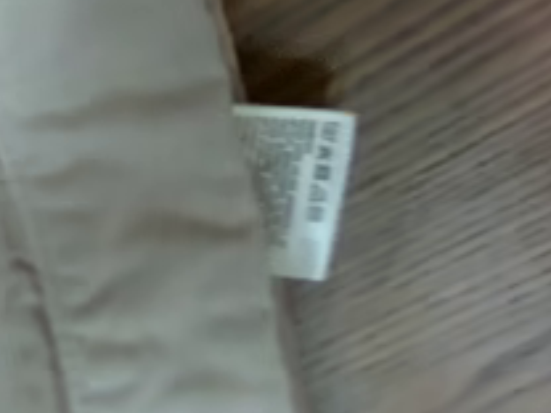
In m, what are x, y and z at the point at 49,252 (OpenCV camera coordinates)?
(-0.046, 0.010, 0.170)

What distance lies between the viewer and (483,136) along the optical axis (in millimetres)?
184

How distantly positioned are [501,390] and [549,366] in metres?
0.01

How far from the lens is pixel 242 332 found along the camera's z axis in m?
0.18

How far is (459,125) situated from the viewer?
182mm

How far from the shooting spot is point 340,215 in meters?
0.19

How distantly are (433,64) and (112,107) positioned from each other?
0.207 feet

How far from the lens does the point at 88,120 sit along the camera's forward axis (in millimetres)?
160

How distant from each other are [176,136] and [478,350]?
0.286 ft

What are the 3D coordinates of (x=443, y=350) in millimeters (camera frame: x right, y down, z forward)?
(36, 32, 205)

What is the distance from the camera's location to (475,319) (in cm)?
20.2

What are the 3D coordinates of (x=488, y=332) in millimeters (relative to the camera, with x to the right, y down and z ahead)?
(45, 27, 204)

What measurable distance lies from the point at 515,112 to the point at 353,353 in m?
0.06

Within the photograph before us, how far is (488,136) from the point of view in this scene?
0.18m

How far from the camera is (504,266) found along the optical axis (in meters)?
0.20

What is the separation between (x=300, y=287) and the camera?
196 mm

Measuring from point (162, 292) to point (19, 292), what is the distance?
0.097 feet

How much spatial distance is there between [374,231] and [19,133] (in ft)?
0.26
